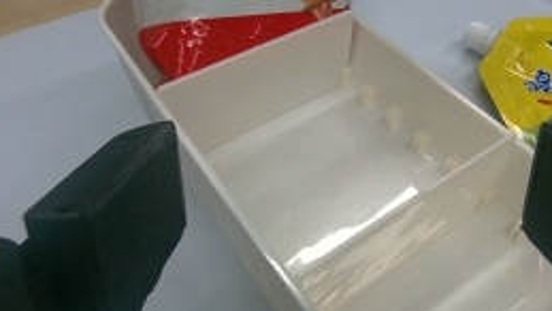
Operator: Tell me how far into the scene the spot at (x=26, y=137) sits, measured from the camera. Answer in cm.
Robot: 30.7
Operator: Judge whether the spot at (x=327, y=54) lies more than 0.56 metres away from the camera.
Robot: No.
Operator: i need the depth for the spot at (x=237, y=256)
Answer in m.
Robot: 0.240
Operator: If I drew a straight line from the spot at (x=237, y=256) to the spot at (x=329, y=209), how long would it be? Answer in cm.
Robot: 5.6
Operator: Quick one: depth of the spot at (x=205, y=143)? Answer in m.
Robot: 0.278
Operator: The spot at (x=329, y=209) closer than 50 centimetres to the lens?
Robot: Yes.
